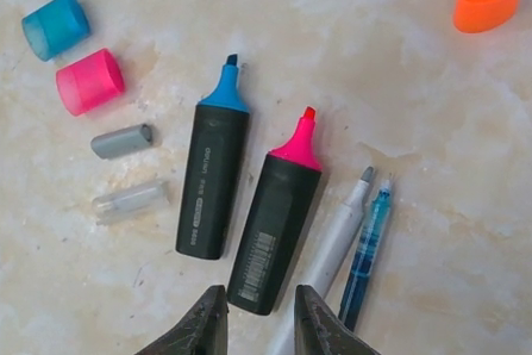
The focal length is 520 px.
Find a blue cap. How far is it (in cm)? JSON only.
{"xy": [55, 26], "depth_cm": 27.3}
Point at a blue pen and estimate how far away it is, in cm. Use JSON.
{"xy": [361, 272], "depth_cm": 23.3}
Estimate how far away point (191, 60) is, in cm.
26.6
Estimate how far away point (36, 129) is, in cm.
29.3
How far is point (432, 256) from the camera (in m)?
0.232
